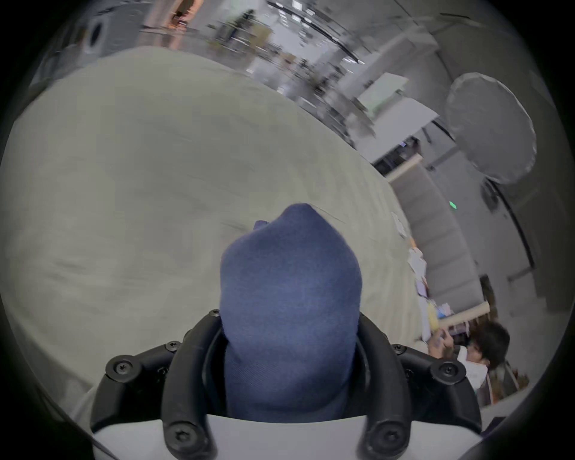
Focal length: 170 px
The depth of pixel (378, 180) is one hundred six centimetres.
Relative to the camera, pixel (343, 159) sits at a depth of seventy-three centimetres.
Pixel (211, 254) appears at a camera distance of twenty centimetres.
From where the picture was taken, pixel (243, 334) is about seven centimetres away.
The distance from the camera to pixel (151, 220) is seventeen centimetres.
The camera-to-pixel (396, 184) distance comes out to one hundred sixteen centimetres.
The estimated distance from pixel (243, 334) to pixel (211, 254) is fifteen centimetres.
